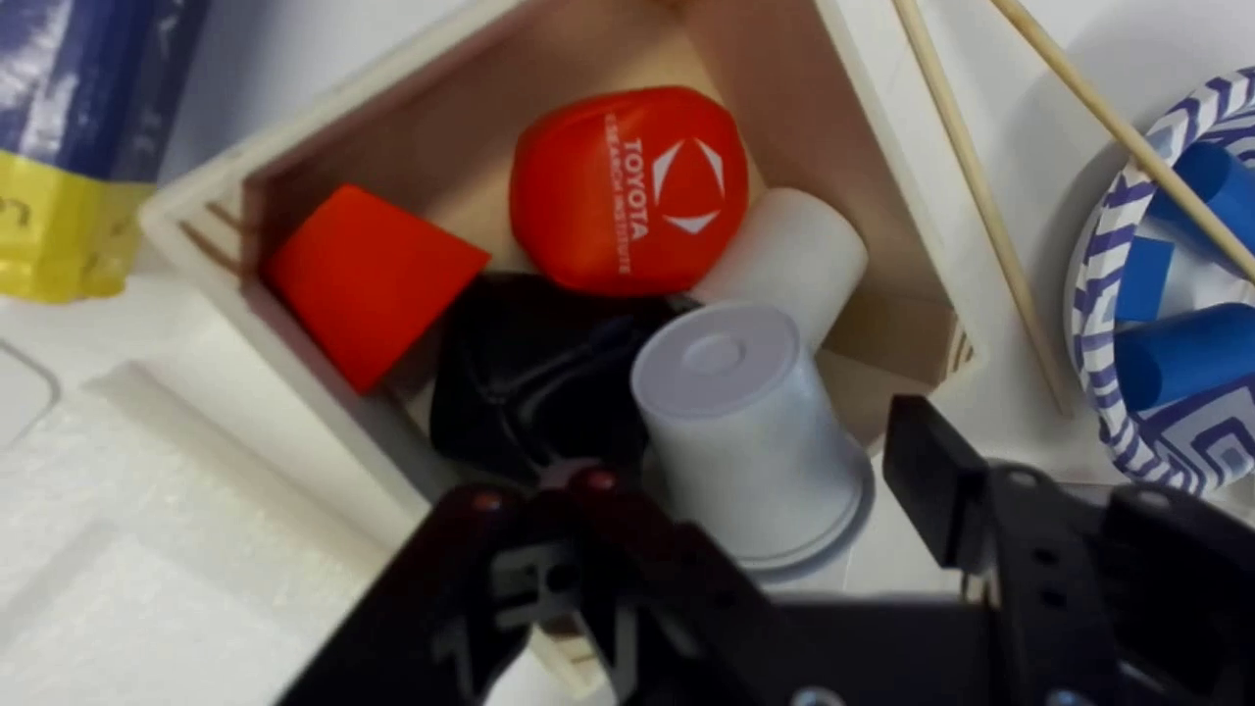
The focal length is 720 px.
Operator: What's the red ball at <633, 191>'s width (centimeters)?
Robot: 5.8 cm.
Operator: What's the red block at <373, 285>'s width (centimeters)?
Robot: 3.2 cm.
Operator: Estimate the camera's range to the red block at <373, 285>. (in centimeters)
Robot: 14.7 cm.
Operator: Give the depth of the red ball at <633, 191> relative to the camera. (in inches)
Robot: 6.4 in.
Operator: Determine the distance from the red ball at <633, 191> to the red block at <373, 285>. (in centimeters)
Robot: 6.0 cm.
